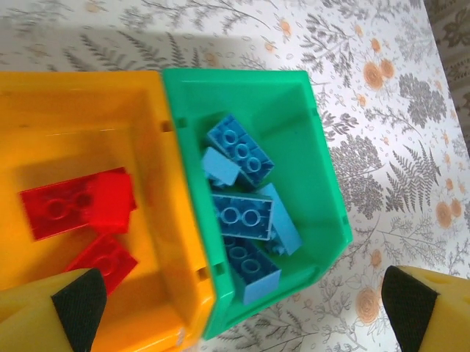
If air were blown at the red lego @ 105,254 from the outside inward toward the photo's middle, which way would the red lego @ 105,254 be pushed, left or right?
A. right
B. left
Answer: A. right
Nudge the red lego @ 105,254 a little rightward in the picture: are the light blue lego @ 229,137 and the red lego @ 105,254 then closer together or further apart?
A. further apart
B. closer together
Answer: B. closer together
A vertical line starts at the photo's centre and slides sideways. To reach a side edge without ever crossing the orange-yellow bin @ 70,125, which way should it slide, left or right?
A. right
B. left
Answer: A. right
